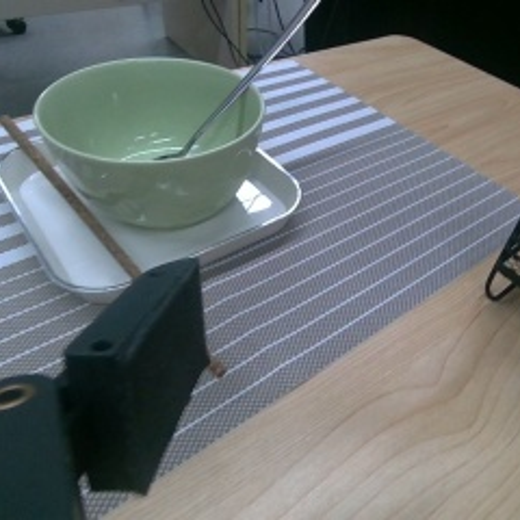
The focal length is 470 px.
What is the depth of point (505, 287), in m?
0.28
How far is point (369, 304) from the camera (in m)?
0.26
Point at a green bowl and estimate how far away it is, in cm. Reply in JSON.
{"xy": [122, 111], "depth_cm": 29.6}
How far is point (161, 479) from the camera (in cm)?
18.6
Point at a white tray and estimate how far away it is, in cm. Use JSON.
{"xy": [83, 269], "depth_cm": 25.4}
